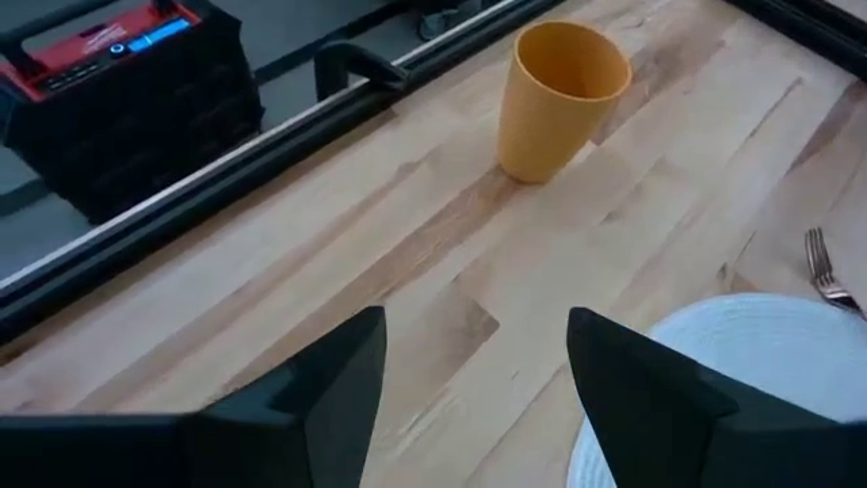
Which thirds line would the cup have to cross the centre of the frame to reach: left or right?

left

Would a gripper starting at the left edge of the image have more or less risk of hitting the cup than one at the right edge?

less

